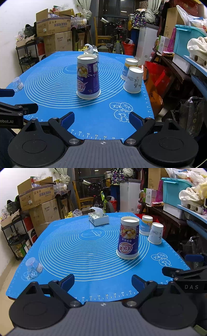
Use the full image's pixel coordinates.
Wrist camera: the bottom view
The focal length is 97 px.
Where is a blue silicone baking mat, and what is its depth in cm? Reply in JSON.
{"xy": [80, 250], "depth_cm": 36.6}
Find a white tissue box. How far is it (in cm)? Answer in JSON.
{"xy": [98, 219], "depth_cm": 51.5}
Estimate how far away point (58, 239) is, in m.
0.453
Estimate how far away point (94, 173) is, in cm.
240.0
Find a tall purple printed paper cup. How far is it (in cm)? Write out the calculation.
Pixel: (127, 238)
Opposite edges: (118, 237), (138, 238)
Apparent size = sqrt((138 - 118)^2 + (238 - 237)^2) = 20 px
Actual size ≈ 6.1 cm
Depth = focal length * actual size / apparent size = 97 * 6.1 / 20 = 29.6 cm
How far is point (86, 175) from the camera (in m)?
2.417
